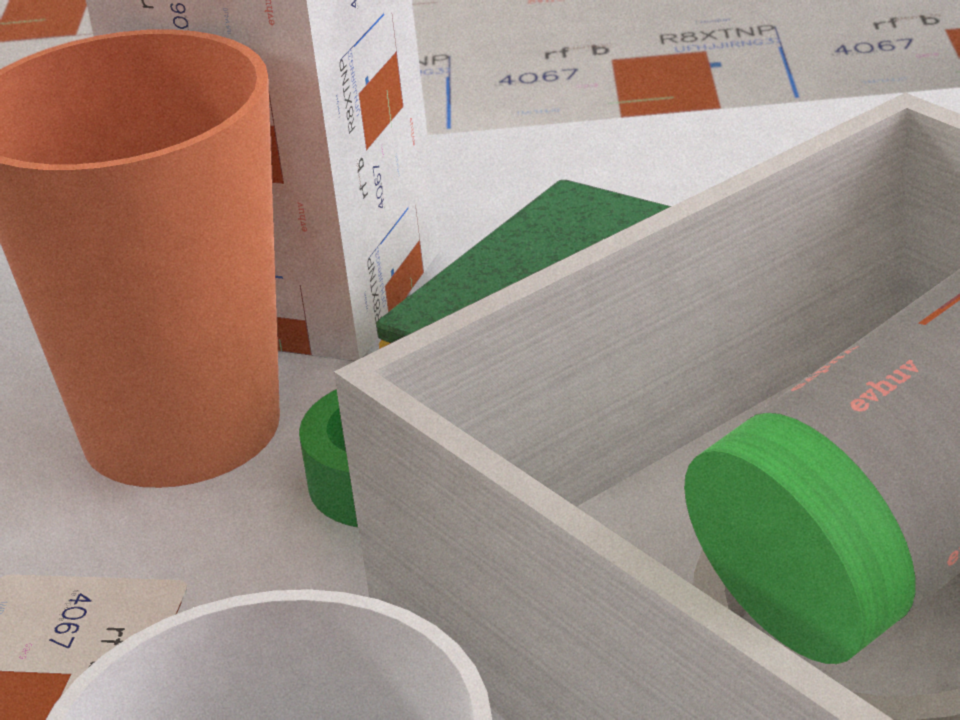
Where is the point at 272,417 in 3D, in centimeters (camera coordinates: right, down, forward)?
(-6.1, 1.7, 60.0)

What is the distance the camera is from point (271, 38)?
0.578m

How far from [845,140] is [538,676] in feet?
0.614

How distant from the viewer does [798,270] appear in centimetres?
57.8

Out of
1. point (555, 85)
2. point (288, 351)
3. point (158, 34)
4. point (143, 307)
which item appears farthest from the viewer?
point (555, 85)

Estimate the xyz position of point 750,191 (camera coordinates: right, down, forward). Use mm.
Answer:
(73, -45, 551)

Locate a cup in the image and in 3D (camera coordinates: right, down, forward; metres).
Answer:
(147, 246), at (-0.087, -0.030, 0.534)

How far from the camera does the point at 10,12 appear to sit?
255.6 cm

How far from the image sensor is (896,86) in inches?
85.22

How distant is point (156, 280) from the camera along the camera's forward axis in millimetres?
541

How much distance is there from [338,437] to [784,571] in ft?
0.645

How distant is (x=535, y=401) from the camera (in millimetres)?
531

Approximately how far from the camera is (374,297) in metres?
0.637

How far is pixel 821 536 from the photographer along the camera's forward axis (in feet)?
1.299

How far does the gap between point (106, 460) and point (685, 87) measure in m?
1.685

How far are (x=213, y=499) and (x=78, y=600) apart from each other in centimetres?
5.2

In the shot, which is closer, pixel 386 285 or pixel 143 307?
pixel 143 307
